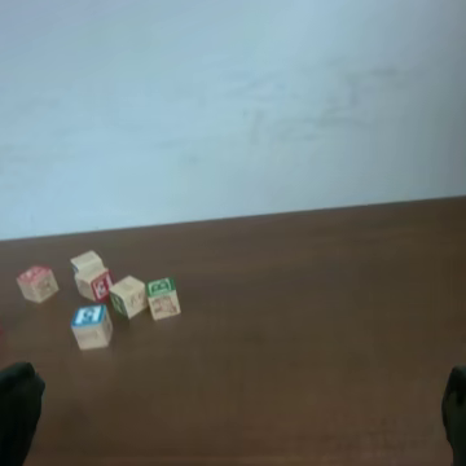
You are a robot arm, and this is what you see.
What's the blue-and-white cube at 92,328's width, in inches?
1.4 in
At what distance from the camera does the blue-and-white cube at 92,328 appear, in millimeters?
411 mm
